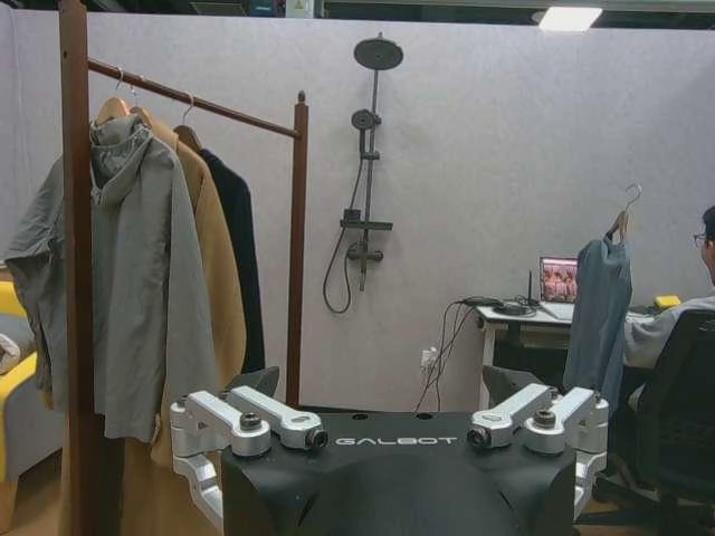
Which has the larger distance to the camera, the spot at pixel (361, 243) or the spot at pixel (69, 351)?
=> the spot at pixel (361, 243)
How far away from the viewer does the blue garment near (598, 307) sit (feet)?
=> 4.5 ft
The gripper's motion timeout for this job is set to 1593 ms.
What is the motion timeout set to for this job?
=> The motion timeout is set to 1593 ms.
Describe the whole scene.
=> A room with a pale wall has a wooden rack of hanging clothes on the left and a shower fixture on the wall in the middle. On the right, a person sits in an office chair near a desk with an open laptop, and a garment hangs from a hanger close by. Parts of a robot marked GALBOT fill the bottom of the view.
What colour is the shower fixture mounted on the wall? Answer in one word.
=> Black
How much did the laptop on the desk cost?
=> I can't tell the laptop's price from the photo.
